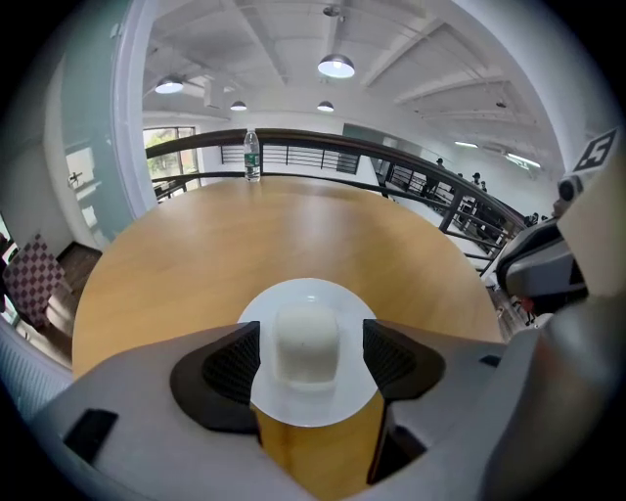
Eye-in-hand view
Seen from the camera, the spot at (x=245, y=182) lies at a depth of 21.5 inches.
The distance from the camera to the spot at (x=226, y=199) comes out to 15.5 inches.
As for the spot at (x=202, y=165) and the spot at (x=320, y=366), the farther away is the spot at (x=202, y=165).
